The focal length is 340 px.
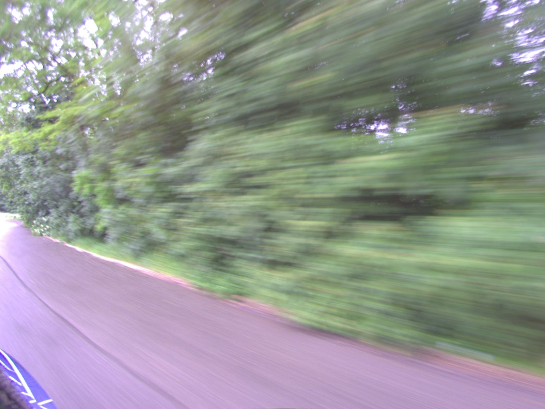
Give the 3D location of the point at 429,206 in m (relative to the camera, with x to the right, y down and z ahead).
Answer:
(2.54, 0.03, 5.39)

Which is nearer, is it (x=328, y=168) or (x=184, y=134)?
(x=328, y=168)

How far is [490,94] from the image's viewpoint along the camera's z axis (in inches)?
114

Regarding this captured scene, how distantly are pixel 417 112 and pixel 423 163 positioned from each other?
2.82 ft

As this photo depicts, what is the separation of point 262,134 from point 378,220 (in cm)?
196

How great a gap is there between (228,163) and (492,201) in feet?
10.8

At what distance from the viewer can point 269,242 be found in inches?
189

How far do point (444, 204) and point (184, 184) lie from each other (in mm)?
4302

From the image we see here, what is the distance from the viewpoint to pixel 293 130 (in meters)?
4.81

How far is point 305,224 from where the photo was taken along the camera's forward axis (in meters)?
4.00

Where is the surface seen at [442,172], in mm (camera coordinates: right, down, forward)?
(1634, -296, 3199)

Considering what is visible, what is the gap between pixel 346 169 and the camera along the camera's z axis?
3.48 meters

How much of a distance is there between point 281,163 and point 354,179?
938 millimetres

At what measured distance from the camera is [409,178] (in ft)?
9.97

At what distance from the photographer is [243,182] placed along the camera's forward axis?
489 cm

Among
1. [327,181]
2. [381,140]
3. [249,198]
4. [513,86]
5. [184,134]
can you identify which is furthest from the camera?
[184,134]

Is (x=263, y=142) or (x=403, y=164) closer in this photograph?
(x=403, y=164)

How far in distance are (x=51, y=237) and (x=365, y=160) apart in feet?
61.4

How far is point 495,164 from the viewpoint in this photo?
3229 mm

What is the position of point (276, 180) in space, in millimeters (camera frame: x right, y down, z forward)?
(57, -313, 4490)

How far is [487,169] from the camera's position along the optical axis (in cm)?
297

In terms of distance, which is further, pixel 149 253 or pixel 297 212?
pixel 149 253

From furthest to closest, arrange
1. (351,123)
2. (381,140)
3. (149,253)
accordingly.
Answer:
1. (149,253)
2. (351,123)
3. (381,140)
